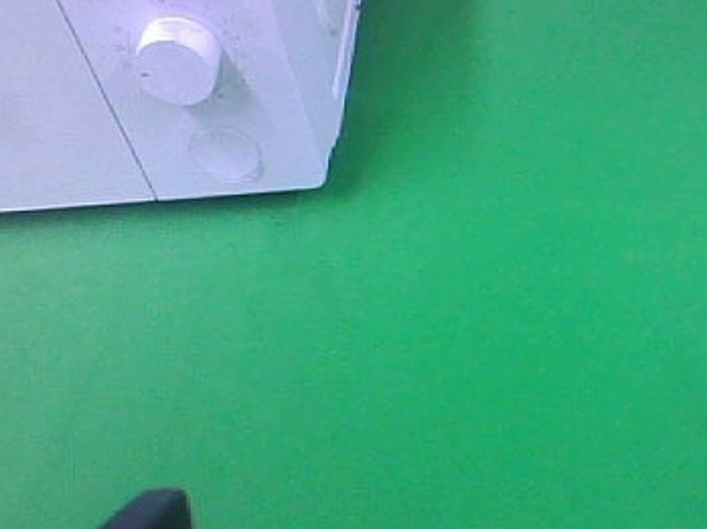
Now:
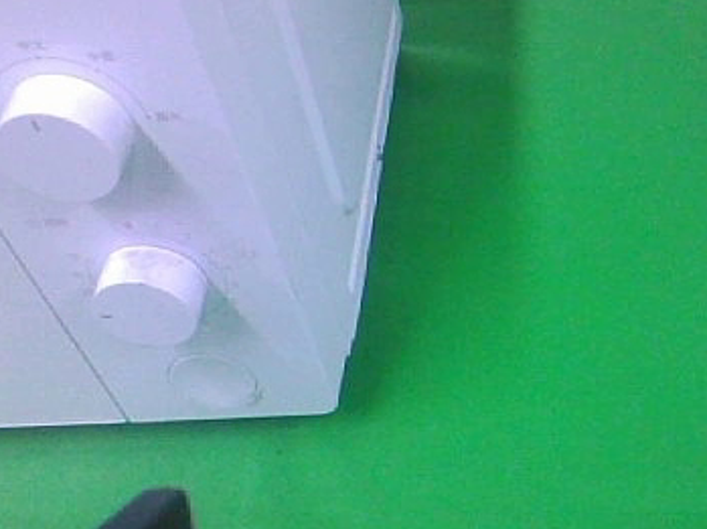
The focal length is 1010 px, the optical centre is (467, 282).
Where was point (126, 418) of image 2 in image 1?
[155, 196]
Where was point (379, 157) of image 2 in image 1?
[358, 5]
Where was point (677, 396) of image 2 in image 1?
[602, 171]
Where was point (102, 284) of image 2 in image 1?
[141, 45]
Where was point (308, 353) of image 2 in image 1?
[302, 124]
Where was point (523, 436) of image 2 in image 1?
[478, 203]
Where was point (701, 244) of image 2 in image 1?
[624, 65]
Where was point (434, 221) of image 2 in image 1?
[403, 57]
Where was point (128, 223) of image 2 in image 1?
out of view
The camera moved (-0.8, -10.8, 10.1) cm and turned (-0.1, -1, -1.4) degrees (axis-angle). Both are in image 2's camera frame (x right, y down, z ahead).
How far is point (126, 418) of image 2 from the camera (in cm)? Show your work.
Match in image 1: (155, 196)
Lens distortion: small
With the camera's turn undone = (155, 196) rotated by (0.1, 1, 1.4) degrees = (176, 187)
Disparity in y = 187 − 418 = -231 px
Pixels from centre = 187 − 282 = -95 px
Depth = (focal length × move down − pixels from centre × move ahead) / disparity = (1010 × (-10.8) − (-95) × 10.1) / (-231) = (-10908 − (-959.5)) / (-231) = -9948.5 / (-231) = 43.1 cm
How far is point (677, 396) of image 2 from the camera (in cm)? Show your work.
Match in image 1: (602, 171)
Lens distortion: small
With the camera's turn undone = (602, 171) rotated by (0.1, 1, 1.4) degrees = (623, 172)
Disparity in y = 172 − 396 = -224 px
Pixels from centre = 172 − 282 = -110 px
Depth = (focal length × move down − pixels from centre × move ahead) / disparity = (1010 × (-10.8) − (-110) × 10.1) / (-224) = (-10908 − (-1111)) / (-224) = -9797 / (-224) = 43.7 cm
